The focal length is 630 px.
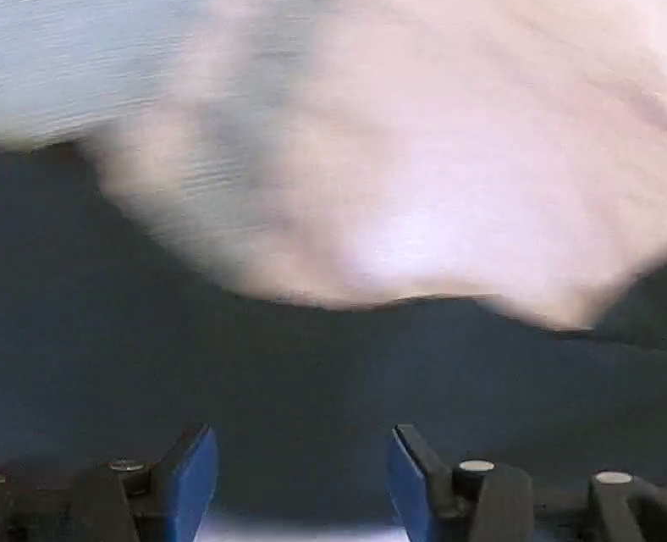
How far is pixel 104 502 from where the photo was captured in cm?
8.6

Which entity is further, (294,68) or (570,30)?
(570,30)

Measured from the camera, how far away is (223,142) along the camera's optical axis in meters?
0.42

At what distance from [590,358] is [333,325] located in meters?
0.15

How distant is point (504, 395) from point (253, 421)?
13.0cm

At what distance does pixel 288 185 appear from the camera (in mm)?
406

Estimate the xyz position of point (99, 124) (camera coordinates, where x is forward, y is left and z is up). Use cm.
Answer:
(41.0, 16.1, 10.3)

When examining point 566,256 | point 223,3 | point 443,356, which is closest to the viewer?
point 443,356

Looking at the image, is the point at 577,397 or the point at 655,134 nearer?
the point at 577,397

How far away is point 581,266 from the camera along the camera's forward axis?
0.41 metres

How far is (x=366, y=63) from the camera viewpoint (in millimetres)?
523

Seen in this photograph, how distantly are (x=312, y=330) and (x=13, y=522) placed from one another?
224 mm

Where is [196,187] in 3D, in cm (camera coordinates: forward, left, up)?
(38.9, 8.6, 5.3)

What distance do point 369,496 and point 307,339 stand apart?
80 mm

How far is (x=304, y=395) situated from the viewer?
0.28 meters

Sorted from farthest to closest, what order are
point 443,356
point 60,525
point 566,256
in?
point 566,256, point 443,356, point 60,525

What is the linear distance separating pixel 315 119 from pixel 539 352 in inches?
9.31

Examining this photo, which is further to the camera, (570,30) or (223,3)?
(570,30)

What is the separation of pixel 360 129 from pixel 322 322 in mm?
205

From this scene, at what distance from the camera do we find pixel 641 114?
59.5 centimetres

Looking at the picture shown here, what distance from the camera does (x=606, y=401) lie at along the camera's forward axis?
12.81 inches

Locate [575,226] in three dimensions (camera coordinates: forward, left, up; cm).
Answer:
(44.3, -17.9, 3.4)

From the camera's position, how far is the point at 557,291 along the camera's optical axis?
39.4cm
